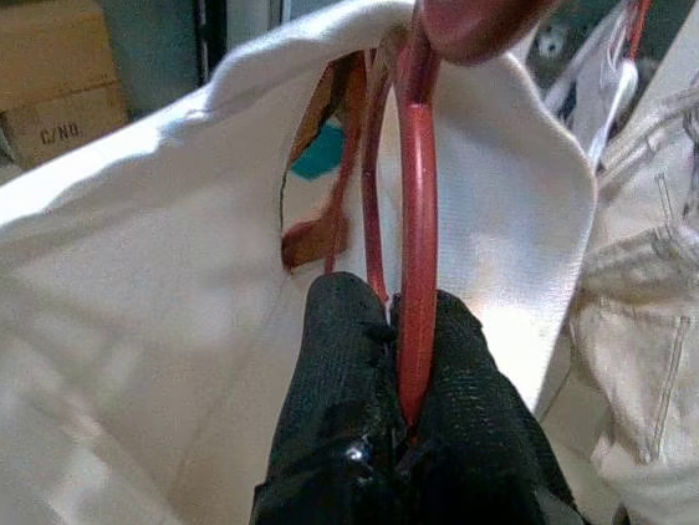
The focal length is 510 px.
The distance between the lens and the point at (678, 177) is 53.1 cm.
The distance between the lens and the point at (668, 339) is 44.9 cm.
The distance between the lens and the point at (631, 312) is 48.9 cm.
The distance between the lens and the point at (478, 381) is 6.4 cm.
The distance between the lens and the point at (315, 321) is 7.6 cm.
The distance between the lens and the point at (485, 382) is 6.4 cm.
